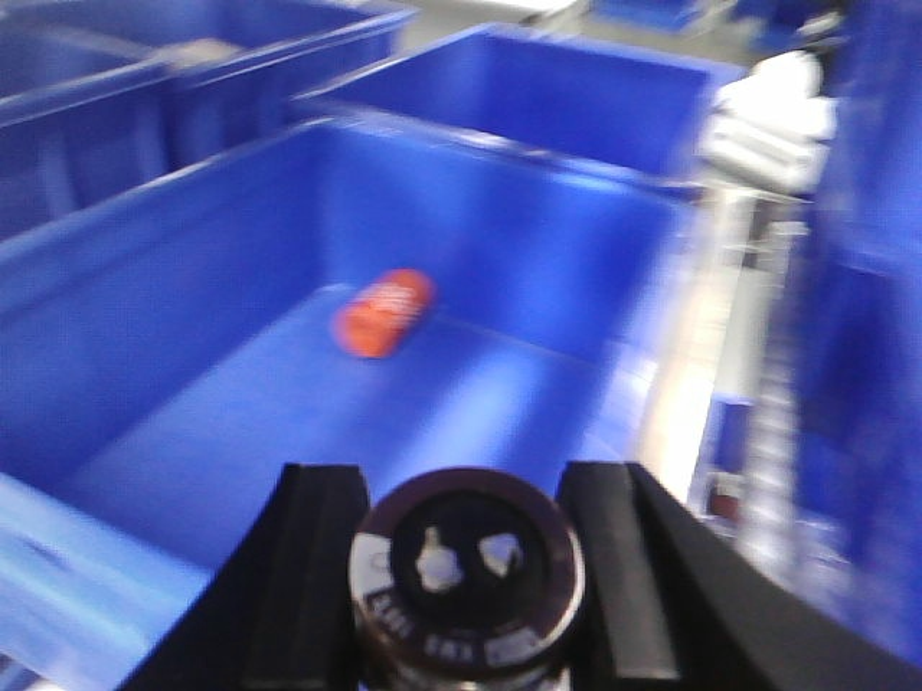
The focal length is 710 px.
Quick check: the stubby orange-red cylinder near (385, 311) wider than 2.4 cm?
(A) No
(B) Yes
B

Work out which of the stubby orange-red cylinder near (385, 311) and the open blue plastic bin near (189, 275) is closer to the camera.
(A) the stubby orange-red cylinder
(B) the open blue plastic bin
B

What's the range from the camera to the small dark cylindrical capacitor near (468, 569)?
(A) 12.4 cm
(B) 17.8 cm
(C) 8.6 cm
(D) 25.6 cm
C

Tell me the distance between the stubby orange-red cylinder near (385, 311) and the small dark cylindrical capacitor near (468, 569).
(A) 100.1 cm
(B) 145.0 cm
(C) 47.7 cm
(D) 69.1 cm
C

